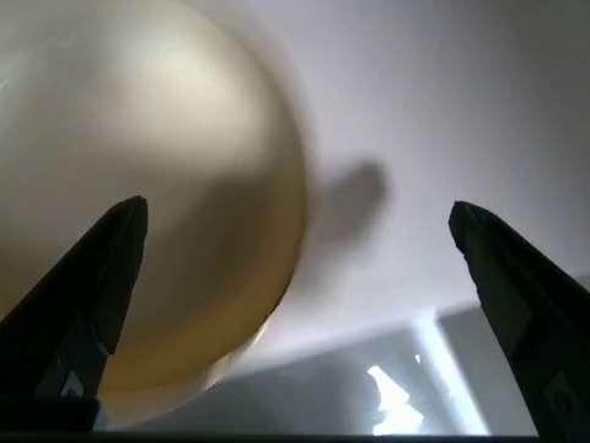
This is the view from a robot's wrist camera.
Q: Where in the image can you see the small bowl? If something is missing from the image, reply 'none'.
A: column 91, row 185
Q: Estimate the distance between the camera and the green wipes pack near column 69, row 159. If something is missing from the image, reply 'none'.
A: none
Q: Tell me how far it is between pixel column 63, row 214 and pixel column 541, row 241.
A: Roughly 21.0 cm.
